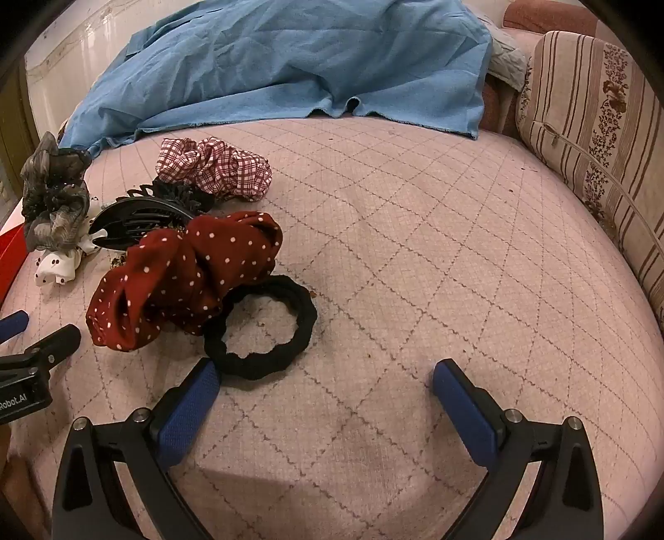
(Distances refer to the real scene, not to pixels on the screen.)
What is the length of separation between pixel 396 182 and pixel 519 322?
0.490ft

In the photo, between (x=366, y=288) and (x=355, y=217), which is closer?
(x=366, y=288)

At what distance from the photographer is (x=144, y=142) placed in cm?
31.4

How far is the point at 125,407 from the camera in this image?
87mm

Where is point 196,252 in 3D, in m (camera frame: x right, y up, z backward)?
(-0.047, 0.012, -0.082)

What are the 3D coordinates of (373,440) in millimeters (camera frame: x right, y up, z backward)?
(19, -62, -89)

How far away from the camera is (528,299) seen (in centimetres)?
13.1

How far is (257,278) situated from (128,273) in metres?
0.060

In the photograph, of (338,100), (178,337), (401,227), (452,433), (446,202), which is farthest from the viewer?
(338,100)

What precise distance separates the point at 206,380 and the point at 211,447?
0.100 ft

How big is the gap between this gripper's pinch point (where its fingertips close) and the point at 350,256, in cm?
5.9

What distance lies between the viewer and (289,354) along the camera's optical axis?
0.105 meters

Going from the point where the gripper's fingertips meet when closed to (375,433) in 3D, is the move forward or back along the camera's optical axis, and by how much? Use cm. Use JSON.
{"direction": "back", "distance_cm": 3.9}

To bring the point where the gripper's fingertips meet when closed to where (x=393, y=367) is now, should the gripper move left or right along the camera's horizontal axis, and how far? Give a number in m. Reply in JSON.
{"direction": "right", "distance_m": 0.029}

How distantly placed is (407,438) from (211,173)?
0.592ft

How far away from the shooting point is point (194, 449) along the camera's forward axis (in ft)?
0.268

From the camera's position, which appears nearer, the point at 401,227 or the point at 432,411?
the point at 432,411

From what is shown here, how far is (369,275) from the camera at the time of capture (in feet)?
0.462

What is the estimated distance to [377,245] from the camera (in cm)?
15.5

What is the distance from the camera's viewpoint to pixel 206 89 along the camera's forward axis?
1.029 feet

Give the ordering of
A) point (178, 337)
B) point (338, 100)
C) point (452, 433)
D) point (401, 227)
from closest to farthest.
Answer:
point (452, 433)
point (178, 337)
point (401, 227)
point (338, 100)

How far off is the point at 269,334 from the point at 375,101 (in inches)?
16.82

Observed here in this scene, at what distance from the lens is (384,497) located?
7.3 centimetres

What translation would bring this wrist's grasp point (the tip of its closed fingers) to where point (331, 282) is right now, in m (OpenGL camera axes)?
(0.001, 0.039, -0.008)

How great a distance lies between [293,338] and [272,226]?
4.9 centimetres

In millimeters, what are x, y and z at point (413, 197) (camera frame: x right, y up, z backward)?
(69, 72, -190)
